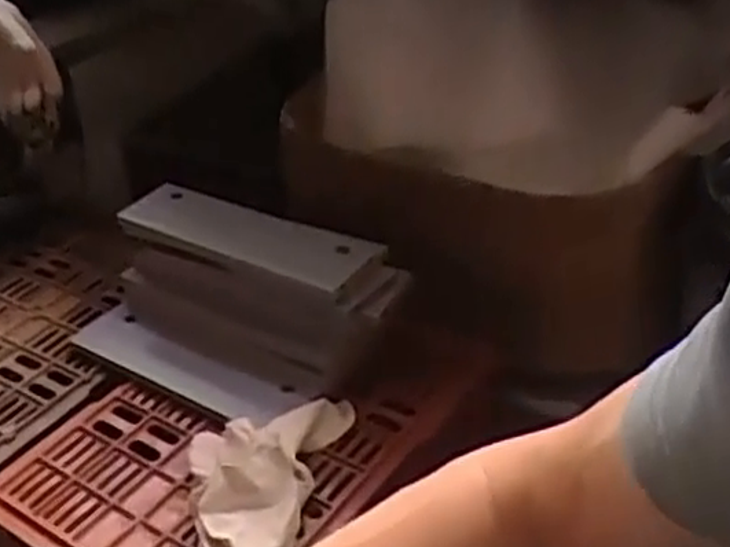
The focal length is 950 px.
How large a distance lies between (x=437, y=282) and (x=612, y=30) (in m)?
0.44

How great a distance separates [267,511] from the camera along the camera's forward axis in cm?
73.4

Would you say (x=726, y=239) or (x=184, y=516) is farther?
(x=726, y=239)

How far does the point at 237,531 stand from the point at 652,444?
45.9 centimetres

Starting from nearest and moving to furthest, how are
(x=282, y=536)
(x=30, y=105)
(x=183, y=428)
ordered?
1. (x=282, y=536)
2. (x=183, y=428)
3. (x=30, y=105)

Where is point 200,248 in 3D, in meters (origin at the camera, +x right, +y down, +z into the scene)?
(-0.161, -0.025, 0.920)

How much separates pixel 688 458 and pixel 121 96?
0.99m

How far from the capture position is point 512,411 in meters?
0.97

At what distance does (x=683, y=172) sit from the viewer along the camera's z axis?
91.8 centimetres

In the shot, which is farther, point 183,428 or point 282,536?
point 183,428

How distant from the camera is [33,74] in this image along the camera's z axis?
0.97 meters

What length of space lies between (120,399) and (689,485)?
0.67m

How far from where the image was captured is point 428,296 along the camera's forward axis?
92.3 cm

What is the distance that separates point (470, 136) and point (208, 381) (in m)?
0.56

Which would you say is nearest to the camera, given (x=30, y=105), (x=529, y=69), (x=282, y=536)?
(x=282, y=536)

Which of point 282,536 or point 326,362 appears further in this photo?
point 326,362

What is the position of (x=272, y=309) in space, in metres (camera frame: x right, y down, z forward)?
(-0.088, 0.035, 0.898)

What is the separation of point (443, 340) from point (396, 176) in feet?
0.56

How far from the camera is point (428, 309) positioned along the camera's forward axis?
929mm

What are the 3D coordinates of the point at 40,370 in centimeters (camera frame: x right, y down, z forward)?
(-33.0, 9.9, 93.6)

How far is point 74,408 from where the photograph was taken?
89.3 centimetres

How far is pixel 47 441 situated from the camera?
85.6 cm

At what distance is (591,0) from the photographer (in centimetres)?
109.9
